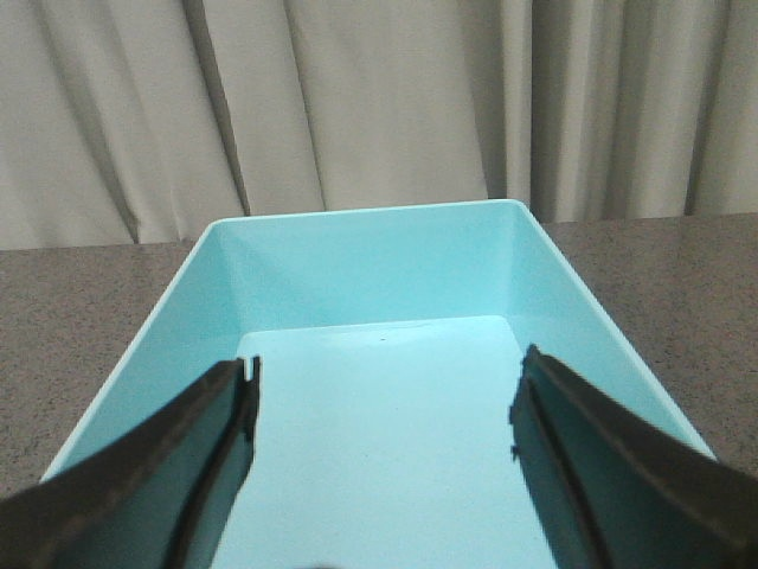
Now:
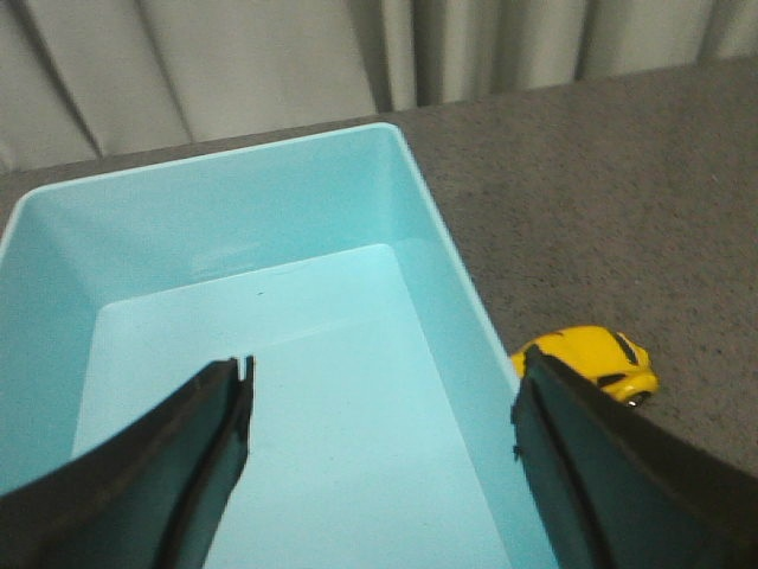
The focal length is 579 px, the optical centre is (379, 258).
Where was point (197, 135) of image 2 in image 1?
hidden
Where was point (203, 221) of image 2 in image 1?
[344, 267]
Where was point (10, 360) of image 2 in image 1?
[183, 334]
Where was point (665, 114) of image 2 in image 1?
out of view
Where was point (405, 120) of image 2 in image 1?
hidden
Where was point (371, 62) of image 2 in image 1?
[494, 179]
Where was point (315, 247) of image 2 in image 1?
[435, 309]
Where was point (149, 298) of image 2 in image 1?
[283, 334]
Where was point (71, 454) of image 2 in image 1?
hidden
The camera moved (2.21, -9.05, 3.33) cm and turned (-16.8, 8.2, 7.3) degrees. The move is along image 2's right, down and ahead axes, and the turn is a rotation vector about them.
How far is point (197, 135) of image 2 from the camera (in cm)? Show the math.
In image 1: hidden, so can't triangulate
Depth by eye ~ 58.2 cm
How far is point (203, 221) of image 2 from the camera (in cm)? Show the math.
In image 1: (344, 267)
Lens distortion: small
With the camera's turn undone = (344, 267) rotated by (16.8, -8.2, -7.3) degrees = (246, 102)
Shift in y = 102 - 221 = -119 px
Pixels from centre = 102 - 258 = -156 px
Depth = (focal length * move down - pixels from centre * move ahead) / shift = (579 * (-9.05) - (-156) * 3.33) / (-119) = (-5239.95 - (-519.48)) / (-119) = -4720.47 / (-119) = 39.7 cm
